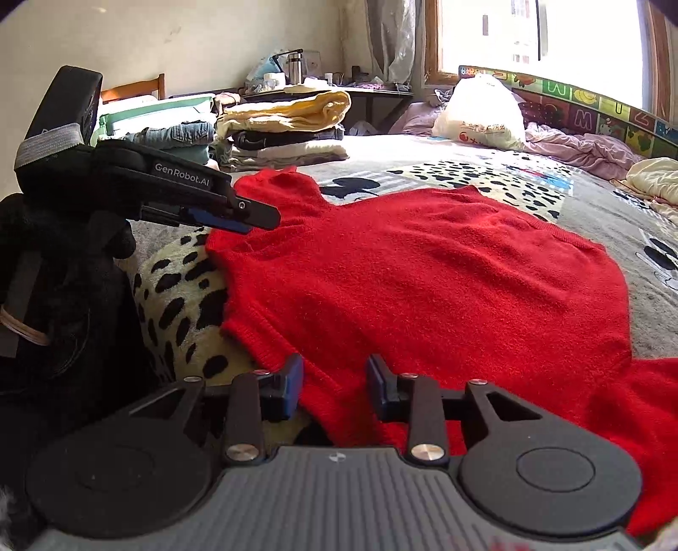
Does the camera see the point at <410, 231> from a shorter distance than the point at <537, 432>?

No.

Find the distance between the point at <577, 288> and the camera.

The point at <577, 288> sits about 0.214 metres away.

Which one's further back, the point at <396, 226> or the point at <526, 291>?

The point at <396, 226>, it's more distant.

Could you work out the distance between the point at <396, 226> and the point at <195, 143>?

My estimate is 0.368 metres.

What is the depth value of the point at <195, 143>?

The camera is 0.445 metres from the point at <195, 143>.

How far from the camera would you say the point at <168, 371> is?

Close to 0.231 metres.

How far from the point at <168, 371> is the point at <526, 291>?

0.293 metres

